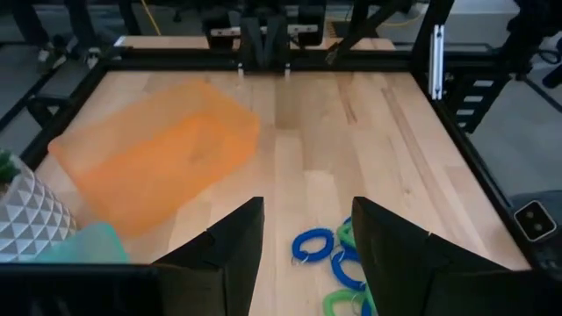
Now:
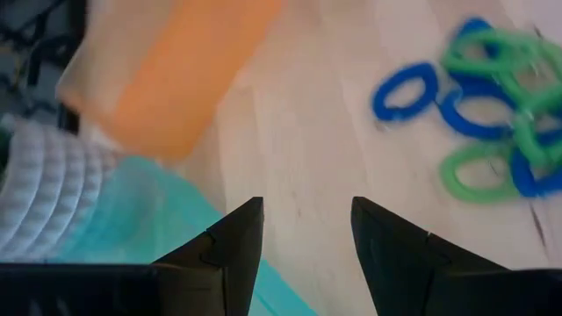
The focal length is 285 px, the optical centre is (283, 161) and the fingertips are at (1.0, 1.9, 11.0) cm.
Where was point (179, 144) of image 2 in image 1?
[135, 225]
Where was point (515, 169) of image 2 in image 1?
[363, 313]
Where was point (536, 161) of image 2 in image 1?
[374, 311]
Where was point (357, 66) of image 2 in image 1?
[289, 216]
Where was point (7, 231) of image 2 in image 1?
out of view
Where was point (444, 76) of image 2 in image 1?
[337, 241]
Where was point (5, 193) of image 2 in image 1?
out of view
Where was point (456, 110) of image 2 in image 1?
[339, 265]
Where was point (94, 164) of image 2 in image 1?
[56, 217]
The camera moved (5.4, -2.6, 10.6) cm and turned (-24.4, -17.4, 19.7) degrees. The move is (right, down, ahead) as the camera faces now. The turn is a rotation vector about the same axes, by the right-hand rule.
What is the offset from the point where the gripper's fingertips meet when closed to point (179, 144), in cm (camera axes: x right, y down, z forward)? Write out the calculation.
Match in image 1: (135, 225)
Lens distortion: small
With the camera's turn undone = (135, 225) rotated by (24.4, 17.4, -19.7) degrees = (241, 130)
Parallax in x = 241 - 179 = 62 px
Pixels from centre = 241 - 283 = -42 px
Depth = (focal length · move right - pixels from centre · move ahead) / parallax = (285 · 5.4 - (-42) · 10.6) / 62 = (1539 - (-445.2)) / 62 = 1984.2 / 62 = 32.0 cm
Right of the camera = (x - centre x) · depth / focal length = (179 - 283) · 32.0 / 285 = -11.7 cm
Down from the camera = (y - centre y) · depth / focal length = (144 - 161) · 32.0 / 285 = -1.9 cm
Offset = (right, down, depth) - fingertips = (-11.7, -1.9, 32.0) - (1.0, 1.9, 11.0) = (-12.7, -3.8, 21.0) cm
Between the fingers? no
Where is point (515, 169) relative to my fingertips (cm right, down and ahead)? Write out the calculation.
Match in image 1: (363, 313)
Lens distortion: small
With the camera's turn undone = (363, 313) rotated by (24.4, 17.4, -19.7) degrees = (483, 141)
Parallax in x = 483 - 515 = -32 px
Pixels from centre = 483 - 283 = 200 px
Depth = (focal length · move right - pixels from centre · move ahead) / parallax = (285 · 5.4 - 200 · 10.6) / (-32) = (1539 - 2120) / (-32) = -581 / (-32) = 18.2 cm
Right of the camera ≈ 15.0 cm
Down from the camera ≈ 0.6 cm
Offset = (right, down, depth) - fingertips = (15.0, 0.6, 18.2) - (1.0, 1.9, 11.0) = (14.0, -1.3, 7.2) cm
Between the fingers? no
